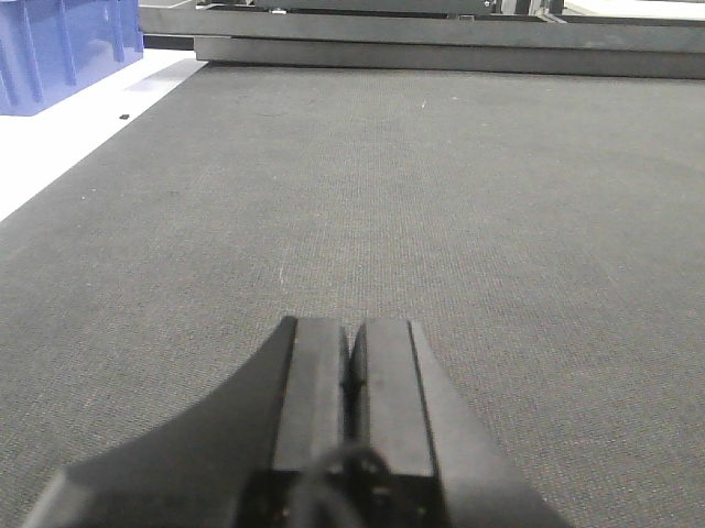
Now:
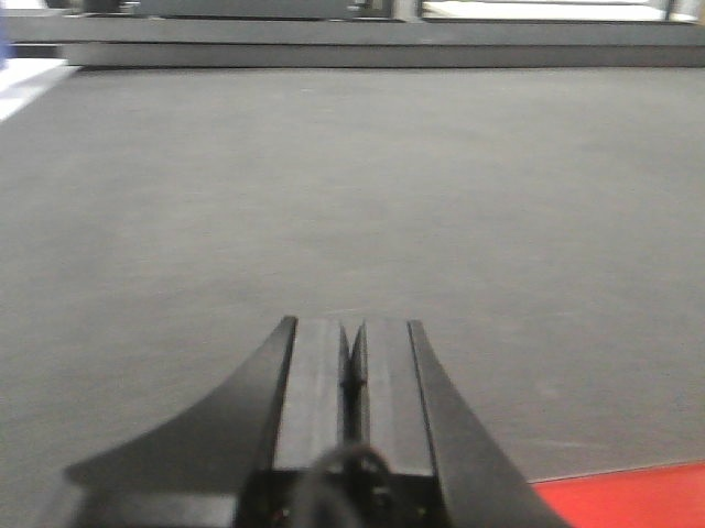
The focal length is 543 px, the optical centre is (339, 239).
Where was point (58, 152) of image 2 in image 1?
[201, 159]
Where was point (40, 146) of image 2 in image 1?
[181, 151]
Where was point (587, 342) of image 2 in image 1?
out of view
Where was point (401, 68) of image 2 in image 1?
[556, 75]
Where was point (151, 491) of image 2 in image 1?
on the gripper
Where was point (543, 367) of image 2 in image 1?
out of view
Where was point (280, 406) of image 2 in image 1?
on the gripper
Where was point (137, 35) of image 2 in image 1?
[272, 30]
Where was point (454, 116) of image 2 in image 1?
[646, 138]
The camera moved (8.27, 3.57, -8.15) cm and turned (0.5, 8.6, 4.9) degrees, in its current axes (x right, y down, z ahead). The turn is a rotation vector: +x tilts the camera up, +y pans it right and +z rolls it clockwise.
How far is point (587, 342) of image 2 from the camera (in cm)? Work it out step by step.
Same point in image 1: out of view, so can't triangulate
Depth by eye: about 32.0 cm
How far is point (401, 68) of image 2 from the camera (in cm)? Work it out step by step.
Same point in image 1: (556, 75)
Lens distortion: small
Corrected for the turn = (556, 75) rotated by (-0.5, -8.6, -4.9) degrees = (452, 74)
Disparity in x = 452 - 401 = 51 px
Pixels from centre = 452 - 339 = 113 px
Depth = (focal length * move right - pixels from centre * move ahead) / disparity = (543 * 8.27 - 113 * (-8.15)) / 51 = (4490.61 - (-920.95)) / 51 = 5411.56 / 51 = 106.1 cm
